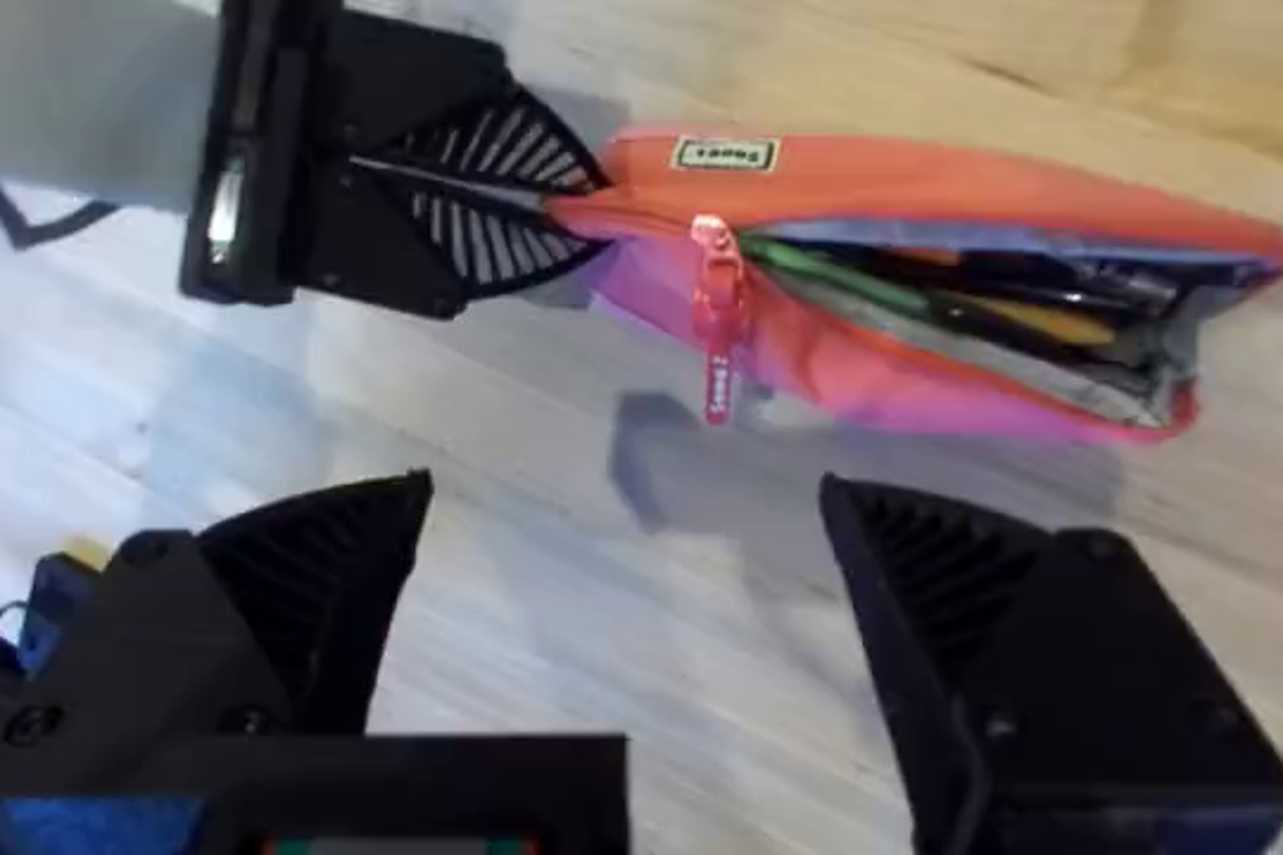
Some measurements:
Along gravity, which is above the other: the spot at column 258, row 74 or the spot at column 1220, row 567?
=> the spot at column 258, row 74
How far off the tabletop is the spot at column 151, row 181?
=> 14.9 centimetres
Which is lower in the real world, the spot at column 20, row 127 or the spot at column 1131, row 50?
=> the spot at column 1131, row 50
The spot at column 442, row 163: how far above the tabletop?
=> 11.0 centimetres
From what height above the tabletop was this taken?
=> 36.0 centimetres
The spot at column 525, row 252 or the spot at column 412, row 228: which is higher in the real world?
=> the spot at column 412, row 228
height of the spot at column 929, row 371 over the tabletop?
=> 7.0 centimetres
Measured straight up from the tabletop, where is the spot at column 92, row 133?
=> 16.4 centimetres
